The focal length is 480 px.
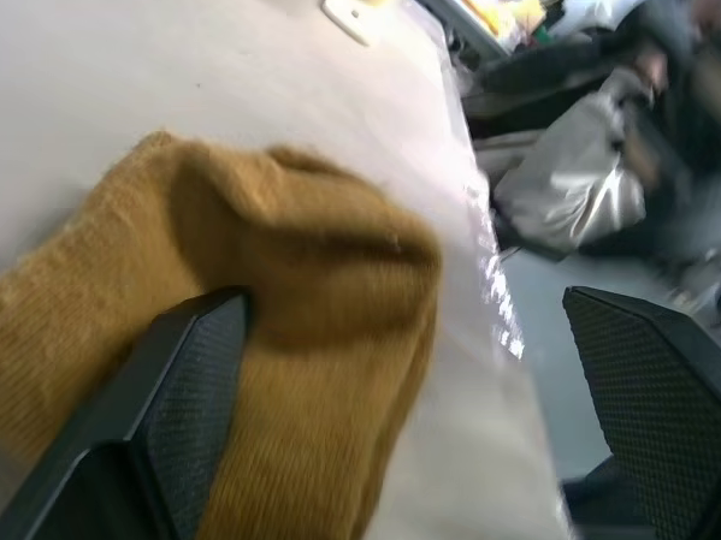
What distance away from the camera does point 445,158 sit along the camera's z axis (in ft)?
0.952

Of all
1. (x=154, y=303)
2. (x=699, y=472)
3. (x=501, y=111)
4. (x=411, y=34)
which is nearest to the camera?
(x=699, y=472)

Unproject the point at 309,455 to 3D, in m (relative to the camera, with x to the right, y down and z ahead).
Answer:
(-0.009, 0.033, 0.084)

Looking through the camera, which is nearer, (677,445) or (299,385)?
(677,445)

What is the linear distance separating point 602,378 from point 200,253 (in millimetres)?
81

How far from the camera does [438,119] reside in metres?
0.326

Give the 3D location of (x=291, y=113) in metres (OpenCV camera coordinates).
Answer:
(-0.029, -0.067, 0.201)

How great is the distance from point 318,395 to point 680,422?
60mm

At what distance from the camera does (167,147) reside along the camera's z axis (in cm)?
9.4

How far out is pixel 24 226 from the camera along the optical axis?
9.2 centimetres

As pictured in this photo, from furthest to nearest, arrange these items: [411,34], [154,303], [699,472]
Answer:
[411,34] > [154,303] > [699,472]

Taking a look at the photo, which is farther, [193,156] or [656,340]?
[193,156]

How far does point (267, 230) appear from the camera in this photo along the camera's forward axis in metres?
0.098

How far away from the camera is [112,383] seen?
6.3cm

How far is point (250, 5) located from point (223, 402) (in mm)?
237

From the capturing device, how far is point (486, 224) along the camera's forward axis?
10.63 inches

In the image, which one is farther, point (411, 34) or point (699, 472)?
point (411, 34)

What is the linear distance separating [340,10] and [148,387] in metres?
0.339

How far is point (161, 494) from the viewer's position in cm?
6.1

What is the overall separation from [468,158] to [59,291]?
0.286m

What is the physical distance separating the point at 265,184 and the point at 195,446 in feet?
0.178

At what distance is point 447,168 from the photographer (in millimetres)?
280

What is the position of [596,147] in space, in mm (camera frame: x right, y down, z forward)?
(431, -225, 858)
